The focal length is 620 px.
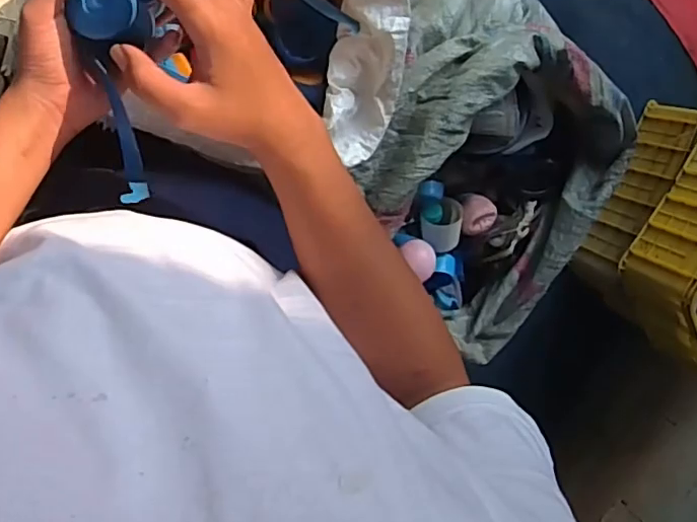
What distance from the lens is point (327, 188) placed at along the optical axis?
402 millimetres

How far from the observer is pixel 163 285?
1.043 ft

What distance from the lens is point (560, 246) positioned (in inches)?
36.79

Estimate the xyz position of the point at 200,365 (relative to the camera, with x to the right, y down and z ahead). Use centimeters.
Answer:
(-6.5, 4.8, 27.6)

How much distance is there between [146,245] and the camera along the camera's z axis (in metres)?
0.349

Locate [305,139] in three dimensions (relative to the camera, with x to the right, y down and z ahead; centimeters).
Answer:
(-2.7, -7.7, 39.5)

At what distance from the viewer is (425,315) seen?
44.3cm

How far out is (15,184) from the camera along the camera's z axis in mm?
373

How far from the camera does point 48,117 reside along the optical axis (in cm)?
37.5

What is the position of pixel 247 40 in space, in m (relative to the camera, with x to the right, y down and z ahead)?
(-0.058, -0.132, 0.354)

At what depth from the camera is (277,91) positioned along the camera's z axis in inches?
14.90

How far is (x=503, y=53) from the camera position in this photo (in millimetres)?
731
